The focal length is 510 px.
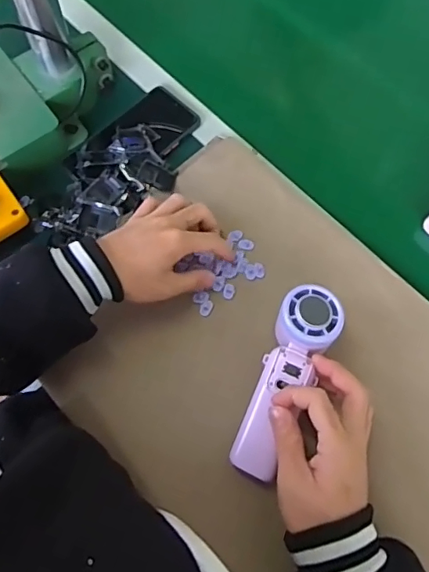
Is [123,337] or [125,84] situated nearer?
[123,337]

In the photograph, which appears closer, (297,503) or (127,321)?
(297,503)

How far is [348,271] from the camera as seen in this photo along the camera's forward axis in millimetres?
525

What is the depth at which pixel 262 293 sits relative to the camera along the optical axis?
1.740 ft

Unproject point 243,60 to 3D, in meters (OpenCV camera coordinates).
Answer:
(0.059, -0.451, 0.954)

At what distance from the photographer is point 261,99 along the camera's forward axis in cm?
98.4

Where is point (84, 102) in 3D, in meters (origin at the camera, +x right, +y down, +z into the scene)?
(-0.154, -0.218, 0.569)

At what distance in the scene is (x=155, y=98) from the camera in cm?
60.8

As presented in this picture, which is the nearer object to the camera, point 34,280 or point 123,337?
point 34,280

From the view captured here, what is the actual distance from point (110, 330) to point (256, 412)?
15.7 centimetres

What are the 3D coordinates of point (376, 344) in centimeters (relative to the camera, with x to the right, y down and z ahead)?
(15.9, 5.3, 51.9)

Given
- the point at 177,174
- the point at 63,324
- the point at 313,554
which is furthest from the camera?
the point at 177,174

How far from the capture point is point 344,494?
0.41 m

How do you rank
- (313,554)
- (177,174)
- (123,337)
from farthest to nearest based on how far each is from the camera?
(177,174) → (123,337) → (313,554)

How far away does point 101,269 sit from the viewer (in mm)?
447

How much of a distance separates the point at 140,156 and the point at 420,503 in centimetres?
43.2

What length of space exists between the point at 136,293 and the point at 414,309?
0.894ft

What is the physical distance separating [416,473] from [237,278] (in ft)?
0.78

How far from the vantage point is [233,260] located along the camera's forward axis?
53.1 centimetres

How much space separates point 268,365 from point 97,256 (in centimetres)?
18.0

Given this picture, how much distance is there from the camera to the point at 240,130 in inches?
40.31

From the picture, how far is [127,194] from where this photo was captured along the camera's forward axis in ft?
1.80

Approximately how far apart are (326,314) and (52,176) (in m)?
0.34
